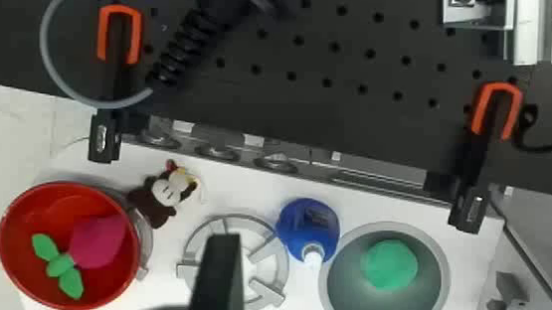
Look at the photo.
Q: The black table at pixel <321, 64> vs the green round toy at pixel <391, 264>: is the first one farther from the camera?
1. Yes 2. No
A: 2. No
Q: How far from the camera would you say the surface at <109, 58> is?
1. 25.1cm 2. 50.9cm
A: 2. 50.9cm
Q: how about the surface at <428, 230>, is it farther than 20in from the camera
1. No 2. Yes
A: 2. Yes
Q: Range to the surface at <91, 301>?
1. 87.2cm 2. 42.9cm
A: 1. 87.2cm
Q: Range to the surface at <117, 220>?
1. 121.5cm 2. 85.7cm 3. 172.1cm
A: 2. 85.7cm
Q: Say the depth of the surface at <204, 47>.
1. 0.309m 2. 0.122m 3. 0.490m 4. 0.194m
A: 3. 0.490m
